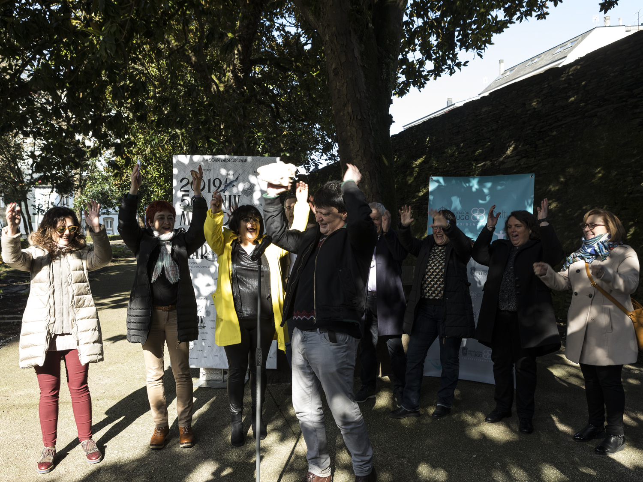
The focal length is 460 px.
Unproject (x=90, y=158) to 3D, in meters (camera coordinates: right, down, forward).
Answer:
(-4.46, -1.60, 8.80)

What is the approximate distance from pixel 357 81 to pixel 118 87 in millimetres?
3779

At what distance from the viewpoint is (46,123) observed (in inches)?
315

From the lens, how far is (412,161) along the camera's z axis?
14883 mm

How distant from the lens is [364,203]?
266cm

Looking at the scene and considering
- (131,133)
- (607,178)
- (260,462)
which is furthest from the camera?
(131,133)

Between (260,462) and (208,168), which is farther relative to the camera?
(208,168)

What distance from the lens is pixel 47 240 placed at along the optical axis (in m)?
3.44

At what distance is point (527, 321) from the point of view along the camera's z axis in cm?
390

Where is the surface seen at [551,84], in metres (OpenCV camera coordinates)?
(5.21, -3.56, 10.35)

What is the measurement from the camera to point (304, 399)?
2895 millimetres

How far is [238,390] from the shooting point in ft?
12.3

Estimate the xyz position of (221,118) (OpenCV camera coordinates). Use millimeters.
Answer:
(-1770, -2160, 8070)

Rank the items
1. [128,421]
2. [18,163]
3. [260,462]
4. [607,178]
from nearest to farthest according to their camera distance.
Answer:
[260,462], [128,421], [607,178], [18,163]

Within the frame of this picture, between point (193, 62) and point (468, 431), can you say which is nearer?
point (468, 431)

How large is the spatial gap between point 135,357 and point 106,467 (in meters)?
3.12

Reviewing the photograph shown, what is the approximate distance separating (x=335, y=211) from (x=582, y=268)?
2.21 metres

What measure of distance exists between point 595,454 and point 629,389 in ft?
5.96

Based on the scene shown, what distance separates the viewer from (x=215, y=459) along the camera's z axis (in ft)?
11.4

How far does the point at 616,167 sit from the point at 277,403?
7.46 meters

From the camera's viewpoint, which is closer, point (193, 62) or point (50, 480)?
point (50, 480)

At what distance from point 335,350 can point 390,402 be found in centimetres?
218

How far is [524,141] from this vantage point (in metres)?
10.8
